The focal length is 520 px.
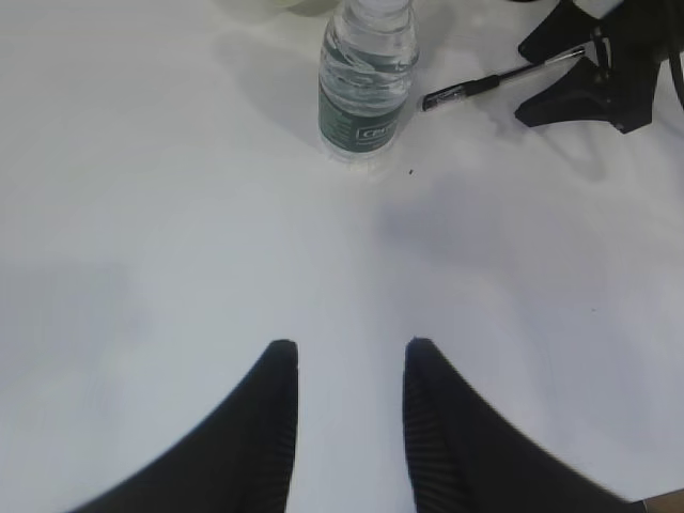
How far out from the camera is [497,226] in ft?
1.330

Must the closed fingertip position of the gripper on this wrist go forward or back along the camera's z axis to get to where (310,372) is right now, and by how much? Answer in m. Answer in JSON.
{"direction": "forward", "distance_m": 0.248}

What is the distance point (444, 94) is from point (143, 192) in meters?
0.248

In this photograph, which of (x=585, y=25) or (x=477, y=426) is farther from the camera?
(x=585, y=25)

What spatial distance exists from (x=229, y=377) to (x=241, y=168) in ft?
0.514

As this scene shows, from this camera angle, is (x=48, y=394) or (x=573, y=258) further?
(x=573, y=258)

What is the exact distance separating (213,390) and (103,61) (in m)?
0.274

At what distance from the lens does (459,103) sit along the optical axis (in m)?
0.433

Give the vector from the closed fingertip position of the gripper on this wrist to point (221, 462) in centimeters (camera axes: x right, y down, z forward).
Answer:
(-1.9, -0.1, -4.8)

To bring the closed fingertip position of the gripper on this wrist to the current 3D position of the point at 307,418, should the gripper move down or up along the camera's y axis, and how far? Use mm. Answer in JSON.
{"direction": "down", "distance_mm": 91}

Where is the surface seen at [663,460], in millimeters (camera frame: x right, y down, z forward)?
(221, 153, 365)

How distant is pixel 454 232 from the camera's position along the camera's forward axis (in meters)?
0.402

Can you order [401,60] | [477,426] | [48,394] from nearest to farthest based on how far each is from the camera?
[477,426], [401,60], [48,394]

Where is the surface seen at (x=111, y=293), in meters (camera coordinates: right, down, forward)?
(-0.164, 0.039, 0.377)

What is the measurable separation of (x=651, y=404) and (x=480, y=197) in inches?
7.46

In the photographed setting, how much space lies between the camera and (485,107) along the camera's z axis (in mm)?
433

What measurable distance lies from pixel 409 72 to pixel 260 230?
0.159m

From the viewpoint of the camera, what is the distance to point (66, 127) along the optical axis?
0.409m

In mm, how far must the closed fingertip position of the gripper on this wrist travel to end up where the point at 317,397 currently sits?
257

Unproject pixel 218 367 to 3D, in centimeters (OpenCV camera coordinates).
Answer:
(-8.6, 8.9, 36.7)

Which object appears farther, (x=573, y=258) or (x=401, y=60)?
(x=573, y=258)

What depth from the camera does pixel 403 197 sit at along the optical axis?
40.8 cm

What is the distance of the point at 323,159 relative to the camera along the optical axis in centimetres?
41.3

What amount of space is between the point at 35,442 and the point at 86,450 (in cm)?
3.3

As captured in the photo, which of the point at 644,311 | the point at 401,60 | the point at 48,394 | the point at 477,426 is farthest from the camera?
the point at 644,311

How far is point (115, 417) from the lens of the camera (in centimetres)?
35.5

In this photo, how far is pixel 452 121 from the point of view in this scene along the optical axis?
428 mm
